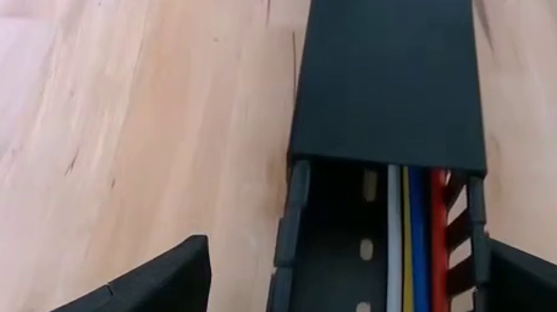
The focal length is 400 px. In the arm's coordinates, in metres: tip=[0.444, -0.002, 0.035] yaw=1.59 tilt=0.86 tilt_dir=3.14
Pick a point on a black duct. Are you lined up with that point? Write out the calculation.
Black duct: at (389, 65)
Going straight down, the gripper lands at: (348, 260)
Offset right in the picture: about 0.012 m
Offset up in the picture: about 0.050 m
Picture right, in the arm's axes = (cos(yaw), sin(yaw)) = (cos(1.59), sin(1.59)) = (-0.019, 1.000)
Picture up, in the arm's axes = (-sin(yaw), cos(yaw)) = (-1.000, -0.019)
Move = offset right * picture right + offset up * picture up = 0.012 * (-0.019, 1.000) + 0.050 * (-1.000, -0.019) = (-0.050, 0.011) m
Target = tip + move = (0.444, -0.002) + (-0.050, 0.011) = (0.394, 0.009) m
Distance to move = sqrt((-0.050)^2 + 0.011^2) = 0.051 m
Lined up (within 0.02 m)? 0.051 >= 0.02, so no
